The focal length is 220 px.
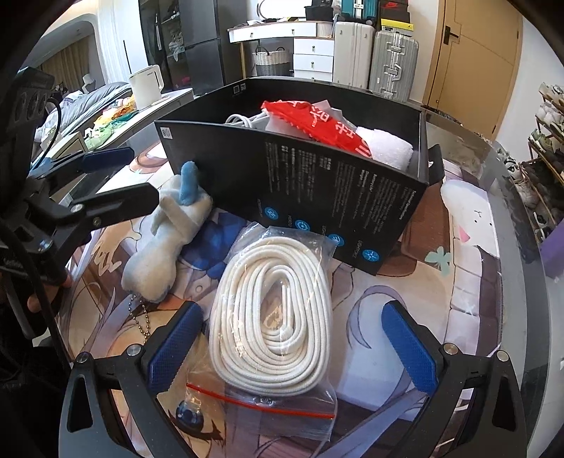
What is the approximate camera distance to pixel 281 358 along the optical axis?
8.7 centimetres

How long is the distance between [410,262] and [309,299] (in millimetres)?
82

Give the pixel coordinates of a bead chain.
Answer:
(139, 319)

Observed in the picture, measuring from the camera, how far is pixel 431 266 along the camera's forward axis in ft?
0.432

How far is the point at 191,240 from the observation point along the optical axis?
133 millimetres

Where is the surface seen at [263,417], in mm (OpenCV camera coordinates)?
(-15, 87, 82)

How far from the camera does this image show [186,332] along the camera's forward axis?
8.8 cm

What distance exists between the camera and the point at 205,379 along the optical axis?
0.300ft

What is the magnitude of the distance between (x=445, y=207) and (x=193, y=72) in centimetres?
265.4

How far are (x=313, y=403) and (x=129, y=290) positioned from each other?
0.415ft

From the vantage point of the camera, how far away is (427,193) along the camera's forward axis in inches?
6.97

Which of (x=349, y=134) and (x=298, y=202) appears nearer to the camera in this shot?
(x=349, y=134)

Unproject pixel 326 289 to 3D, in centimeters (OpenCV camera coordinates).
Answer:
(1.6, 2.2, 10.3)

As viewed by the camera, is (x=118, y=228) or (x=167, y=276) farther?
(x=118, y=228)

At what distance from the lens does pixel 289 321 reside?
95mm

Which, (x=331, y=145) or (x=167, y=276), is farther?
(x=167, y=276)

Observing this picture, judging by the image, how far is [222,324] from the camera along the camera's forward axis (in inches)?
3.62

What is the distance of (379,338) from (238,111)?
22.8 centimetres
